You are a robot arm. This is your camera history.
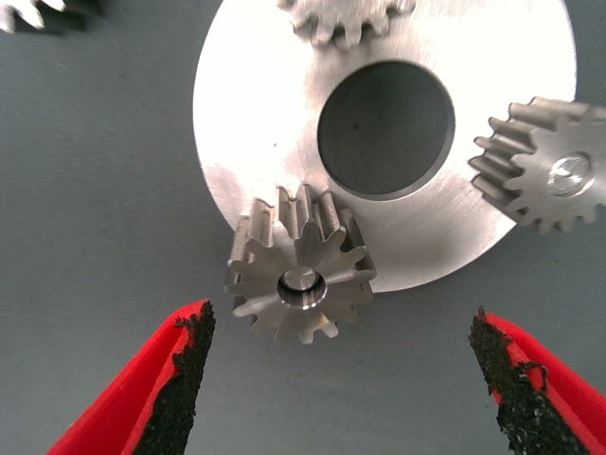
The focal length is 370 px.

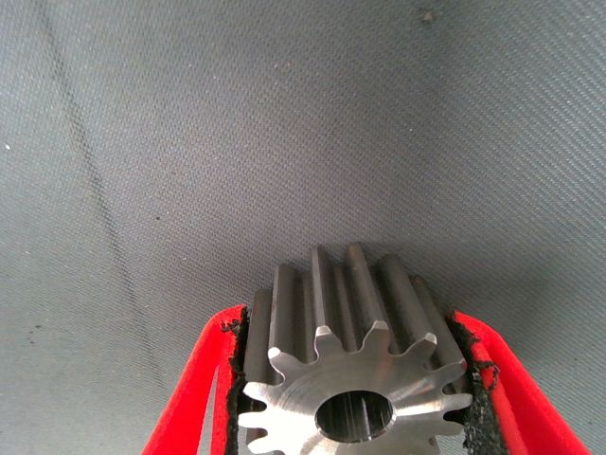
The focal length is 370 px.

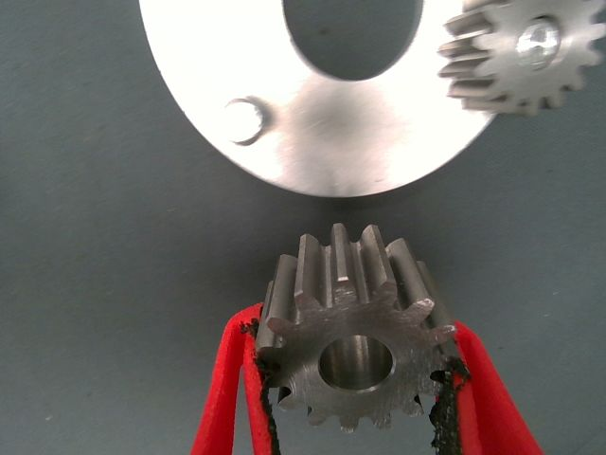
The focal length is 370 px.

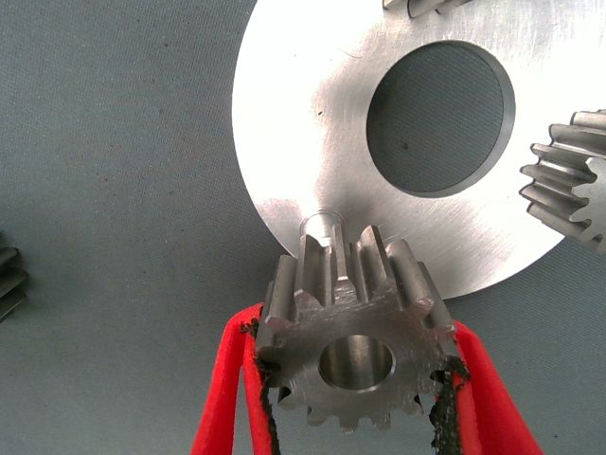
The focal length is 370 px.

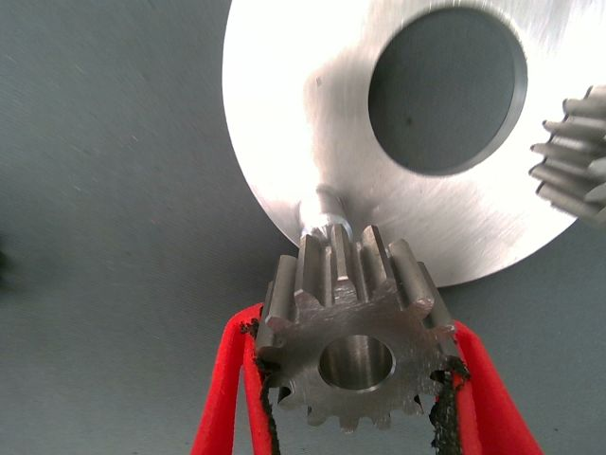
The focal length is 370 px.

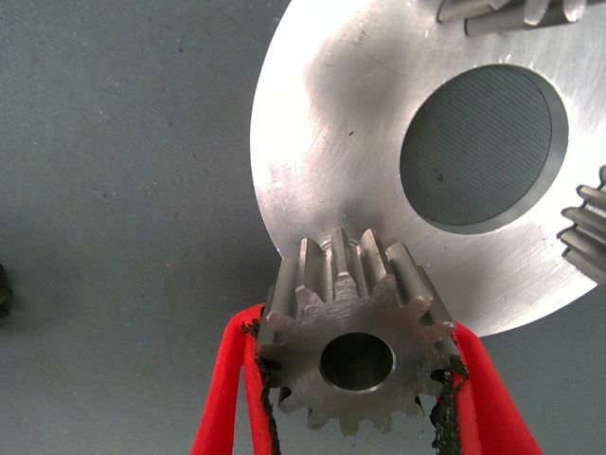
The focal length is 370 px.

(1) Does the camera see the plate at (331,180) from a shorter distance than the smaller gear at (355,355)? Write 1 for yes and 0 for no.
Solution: 0
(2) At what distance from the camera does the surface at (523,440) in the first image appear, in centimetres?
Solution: 7.4
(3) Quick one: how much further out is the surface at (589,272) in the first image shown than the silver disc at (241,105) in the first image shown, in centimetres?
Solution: 5.2
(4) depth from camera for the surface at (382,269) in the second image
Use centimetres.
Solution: 9.0
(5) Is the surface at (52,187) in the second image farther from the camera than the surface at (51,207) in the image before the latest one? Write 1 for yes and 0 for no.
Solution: 0
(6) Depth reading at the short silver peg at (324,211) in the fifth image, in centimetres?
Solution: 10.7
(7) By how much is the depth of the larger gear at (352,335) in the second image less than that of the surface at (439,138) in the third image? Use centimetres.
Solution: 7.7
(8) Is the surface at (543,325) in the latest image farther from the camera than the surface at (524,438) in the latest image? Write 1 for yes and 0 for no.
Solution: 1
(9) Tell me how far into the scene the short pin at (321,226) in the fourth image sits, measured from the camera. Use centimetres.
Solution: 13.2
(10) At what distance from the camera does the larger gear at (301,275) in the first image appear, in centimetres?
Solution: 12.7
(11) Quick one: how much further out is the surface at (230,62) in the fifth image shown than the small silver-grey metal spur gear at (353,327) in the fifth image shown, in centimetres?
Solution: 3.6
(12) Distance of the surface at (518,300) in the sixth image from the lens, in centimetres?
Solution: 13.5
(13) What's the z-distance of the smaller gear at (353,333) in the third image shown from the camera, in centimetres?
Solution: 7.5
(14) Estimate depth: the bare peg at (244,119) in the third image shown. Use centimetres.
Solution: 13.6
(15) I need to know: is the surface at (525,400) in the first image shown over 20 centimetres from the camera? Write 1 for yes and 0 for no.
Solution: 0
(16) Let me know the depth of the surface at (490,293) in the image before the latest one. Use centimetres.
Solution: 15.6
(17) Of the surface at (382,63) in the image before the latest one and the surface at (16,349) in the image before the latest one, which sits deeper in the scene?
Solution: surface at (16,349) in the image before the latest one
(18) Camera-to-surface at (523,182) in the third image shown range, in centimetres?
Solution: 16.7
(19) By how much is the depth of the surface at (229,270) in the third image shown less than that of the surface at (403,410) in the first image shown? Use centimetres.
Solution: 5.1
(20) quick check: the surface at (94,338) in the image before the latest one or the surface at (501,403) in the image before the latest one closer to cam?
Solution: surface at (501,403) in the image before the latest one
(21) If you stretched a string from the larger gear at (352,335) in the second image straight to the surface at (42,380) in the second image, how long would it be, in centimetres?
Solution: 11.5
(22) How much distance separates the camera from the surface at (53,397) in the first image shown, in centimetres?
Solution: 19.4
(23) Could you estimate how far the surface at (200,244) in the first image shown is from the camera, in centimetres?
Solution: 15.8
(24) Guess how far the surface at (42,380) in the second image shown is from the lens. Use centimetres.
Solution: 12.3
